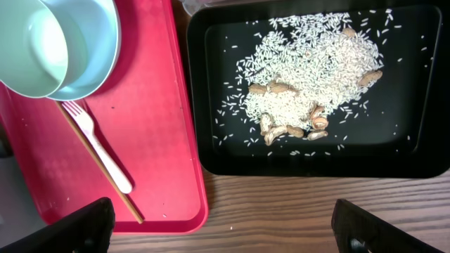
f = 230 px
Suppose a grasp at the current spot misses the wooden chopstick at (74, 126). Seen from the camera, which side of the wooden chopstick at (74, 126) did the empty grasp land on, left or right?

right

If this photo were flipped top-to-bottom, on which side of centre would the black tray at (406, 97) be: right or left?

right

